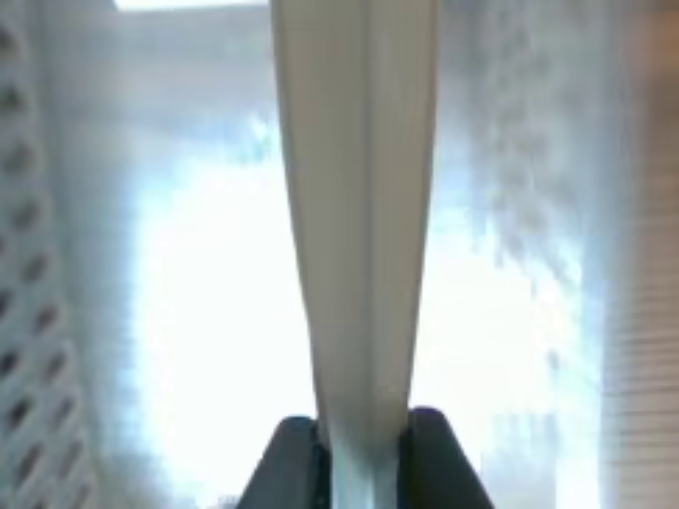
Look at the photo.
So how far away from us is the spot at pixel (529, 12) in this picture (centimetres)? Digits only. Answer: 20.0
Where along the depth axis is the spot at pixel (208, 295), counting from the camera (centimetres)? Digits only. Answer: 23.3
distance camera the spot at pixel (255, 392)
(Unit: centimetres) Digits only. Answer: 24.5
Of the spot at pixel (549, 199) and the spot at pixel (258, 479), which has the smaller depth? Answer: spot at pixel (258, 479)
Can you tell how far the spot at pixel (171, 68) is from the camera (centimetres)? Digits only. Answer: 20.9
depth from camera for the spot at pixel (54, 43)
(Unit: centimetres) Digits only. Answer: 20.7
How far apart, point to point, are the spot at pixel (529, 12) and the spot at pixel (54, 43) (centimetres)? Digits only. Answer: 11.0
